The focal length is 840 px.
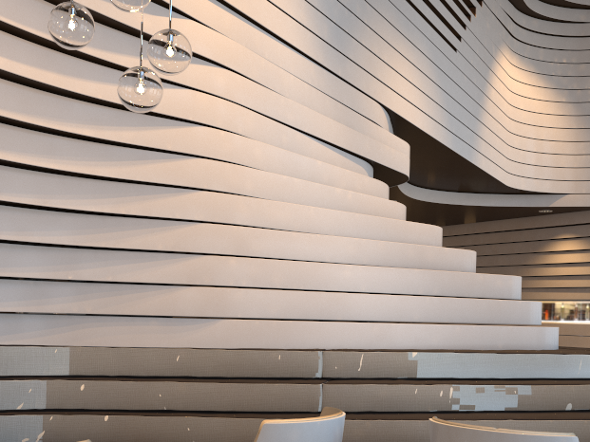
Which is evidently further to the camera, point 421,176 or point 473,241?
point 473,241

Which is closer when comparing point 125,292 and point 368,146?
point 125,292

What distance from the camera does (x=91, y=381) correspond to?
445 cm

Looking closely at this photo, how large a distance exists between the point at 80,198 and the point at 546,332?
10.9ft

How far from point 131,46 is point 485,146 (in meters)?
6.56

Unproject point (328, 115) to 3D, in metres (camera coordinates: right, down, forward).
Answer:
(0.24, -0.75, 6.16)

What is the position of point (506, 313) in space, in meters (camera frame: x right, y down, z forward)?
(1.47, 0.65, 5.83)

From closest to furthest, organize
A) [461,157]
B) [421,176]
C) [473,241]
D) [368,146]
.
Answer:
[368,146], [461,157], [421,176], [473,241]

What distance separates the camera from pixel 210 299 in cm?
472

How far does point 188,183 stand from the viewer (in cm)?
468

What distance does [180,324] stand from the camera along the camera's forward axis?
4.67m

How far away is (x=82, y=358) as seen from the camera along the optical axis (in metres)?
4.50

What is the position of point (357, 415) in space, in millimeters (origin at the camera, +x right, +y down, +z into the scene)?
(353, 1093, 4621)

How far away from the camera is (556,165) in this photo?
11754 millimetres

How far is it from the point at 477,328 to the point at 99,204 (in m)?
2.61

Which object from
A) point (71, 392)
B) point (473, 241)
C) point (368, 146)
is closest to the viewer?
point (71, 392)

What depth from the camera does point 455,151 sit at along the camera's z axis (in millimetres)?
9047

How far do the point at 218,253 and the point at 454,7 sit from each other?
535cm

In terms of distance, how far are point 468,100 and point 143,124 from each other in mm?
5770

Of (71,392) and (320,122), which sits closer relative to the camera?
(71,392)

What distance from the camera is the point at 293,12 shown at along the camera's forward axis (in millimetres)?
5680

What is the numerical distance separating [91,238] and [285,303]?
121 cm

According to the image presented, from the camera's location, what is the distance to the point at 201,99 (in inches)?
187
